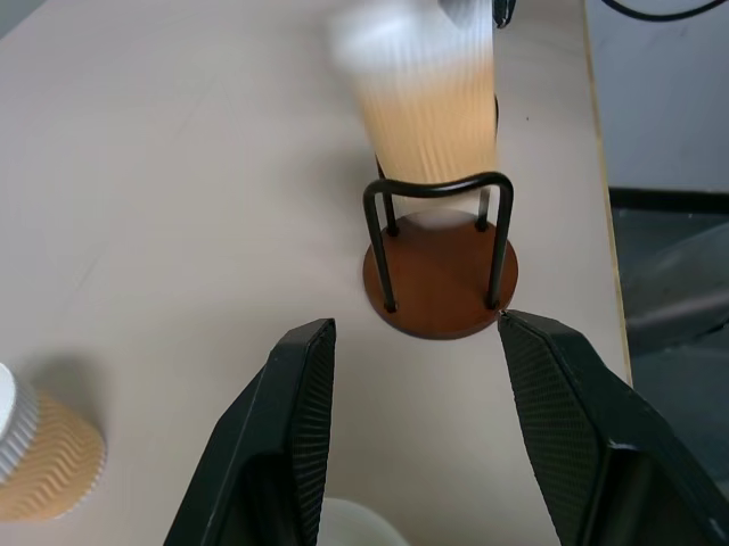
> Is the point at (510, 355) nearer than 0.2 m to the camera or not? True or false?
true
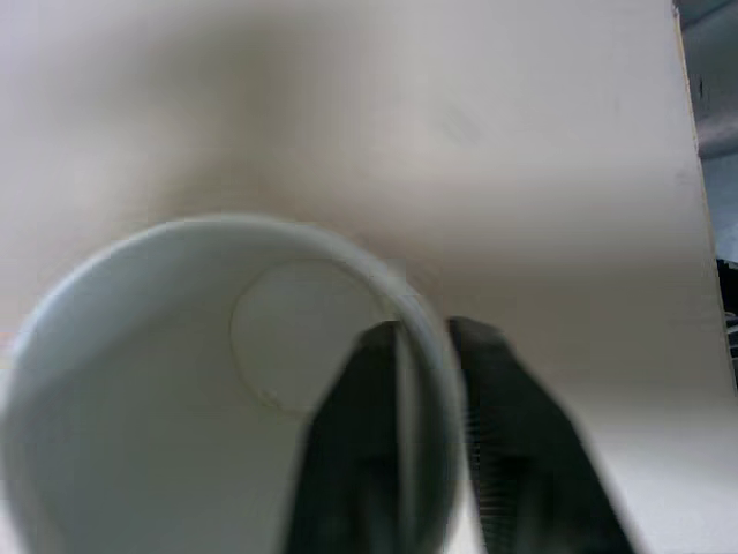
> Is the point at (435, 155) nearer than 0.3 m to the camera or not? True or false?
true
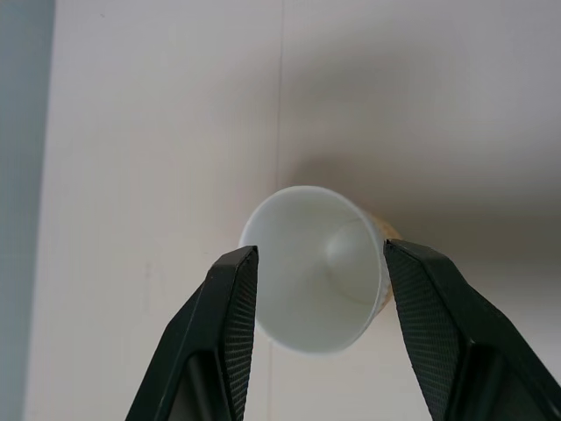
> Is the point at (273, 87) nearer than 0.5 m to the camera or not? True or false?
true
